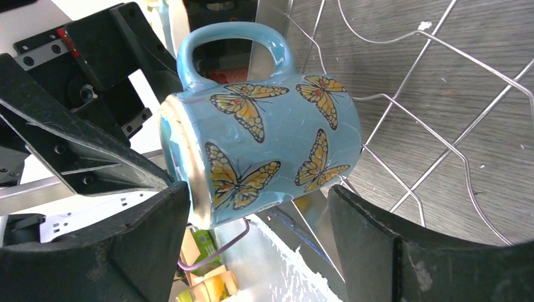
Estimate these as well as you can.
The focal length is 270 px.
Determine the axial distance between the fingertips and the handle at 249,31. Around 0.105 m.
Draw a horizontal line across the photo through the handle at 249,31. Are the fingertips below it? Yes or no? Yes.
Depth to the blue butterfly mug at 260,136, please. Around 0.144 m.
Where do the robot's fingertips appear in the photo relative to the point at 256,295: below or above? Above.
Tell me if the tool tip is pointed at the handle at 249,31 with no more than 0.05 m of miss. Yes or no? Yes.
